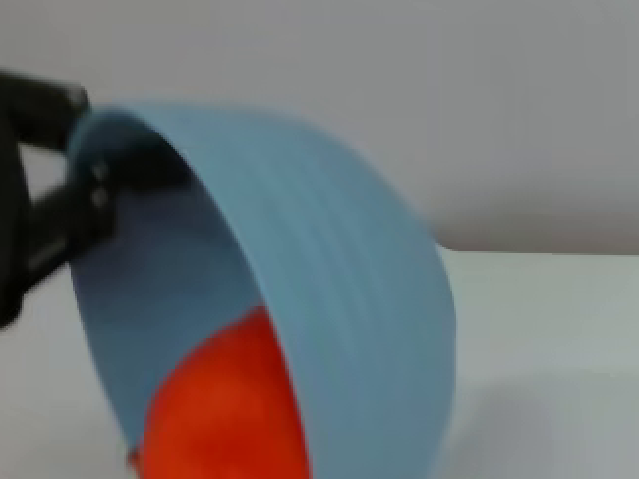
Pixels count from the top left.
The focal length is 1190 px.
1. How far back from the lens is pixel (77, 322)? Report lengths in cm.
The camera is 76.5 cm from pixel (77, 322).
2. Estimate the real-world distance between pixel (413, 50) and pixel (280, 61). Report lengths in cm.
Somewhere around 8.6 cm.
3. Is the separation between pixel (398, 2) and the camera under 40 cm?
no
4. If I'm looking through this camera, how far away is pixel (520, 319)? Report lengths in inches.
Around 21.2 in.
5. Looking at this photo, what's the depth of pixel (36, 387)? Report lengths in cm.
It's 72.1 cm away.
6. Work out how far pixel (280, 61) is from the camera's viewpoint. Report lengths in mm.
It's roughly 632 mm from the lens.
